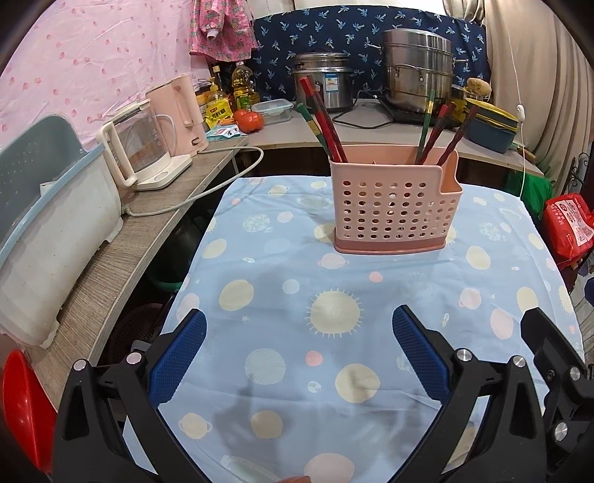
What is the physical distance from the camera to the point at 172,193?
44.2 cm

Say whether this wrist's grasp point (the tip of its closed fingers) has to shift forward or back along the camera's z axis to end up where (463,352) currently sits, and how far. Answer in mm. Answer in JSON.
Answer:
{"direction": "back", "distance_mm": 67}

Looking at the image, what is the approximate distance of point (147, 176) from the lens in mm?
461

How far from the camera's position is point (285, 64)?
35.64 inches

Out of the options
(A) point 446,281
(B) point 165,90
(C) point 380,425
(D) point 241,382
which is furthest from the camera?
(B) point 165,90

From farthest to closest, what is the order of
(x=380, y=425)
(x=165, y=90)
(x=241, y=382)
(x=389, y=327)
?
(x=165, y=90) > (x=389, y=327) > (x=241, y=382) > (x=380, y=425)

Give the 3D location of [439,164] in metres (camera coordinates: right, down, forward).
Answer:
(0.169, -0.091, 0.223)

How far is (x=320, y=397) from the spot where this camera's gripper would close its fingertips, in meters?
0.151

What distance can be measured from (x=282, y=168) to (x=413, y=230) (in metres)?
0.590

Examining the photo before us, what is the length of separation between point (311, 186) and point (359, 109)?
606 mm

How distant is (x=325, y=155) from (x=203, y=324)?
27.78 inches

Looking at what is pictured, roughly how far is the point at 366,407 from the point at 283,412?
0.087 metres

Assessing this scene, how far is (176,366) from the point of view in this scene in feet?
0.244

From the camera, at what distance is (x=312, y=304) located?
287 millimetres

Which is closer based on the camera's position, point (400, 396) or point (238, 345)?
point (400, 396)

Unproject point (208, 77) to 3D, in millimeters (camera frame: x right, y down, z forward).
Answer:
(-431, -793, 835)

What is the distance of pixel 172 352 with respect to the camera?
2.87 inches

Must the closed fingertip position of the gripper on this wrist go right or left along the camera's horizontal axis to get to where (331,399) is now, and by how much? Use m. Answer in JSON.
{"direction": "right", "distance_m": 0.036}

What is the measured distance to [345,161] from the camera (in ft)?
0.903

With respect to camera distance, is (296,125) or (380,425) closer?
(380,425)

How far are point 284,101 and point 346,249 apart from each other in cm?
74.4

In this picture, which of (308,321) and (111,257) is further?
(111,257)

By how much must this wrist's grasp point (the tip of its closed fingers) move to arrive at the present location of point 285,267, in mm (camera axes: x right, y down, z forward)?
(-18, 4, 206)

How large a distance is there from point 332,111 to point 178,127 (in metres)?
0.590

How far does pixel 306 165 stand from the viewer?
0.759m

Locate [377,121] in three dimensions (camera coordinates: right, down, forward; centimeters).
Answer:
(28.5, -42.3, 69.6)

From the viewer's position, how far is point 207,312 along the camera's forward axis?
0.970 ft
